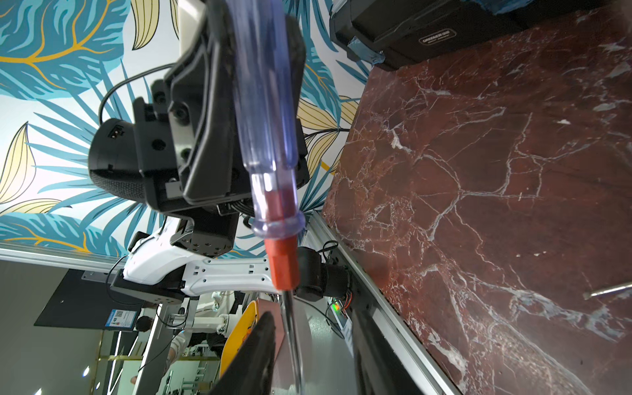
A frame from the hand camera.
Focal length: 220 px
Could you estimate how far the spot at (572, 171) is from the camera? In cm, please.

approximately 21.5 centimeters

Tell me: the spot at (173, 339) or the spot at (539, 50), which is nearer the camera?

the spot at (539, 50)

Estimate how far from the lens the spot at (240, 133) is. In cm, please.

approximately 8.0 centimeters

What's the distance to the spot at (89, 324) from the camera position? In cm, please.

approximately 66.1 centimeters

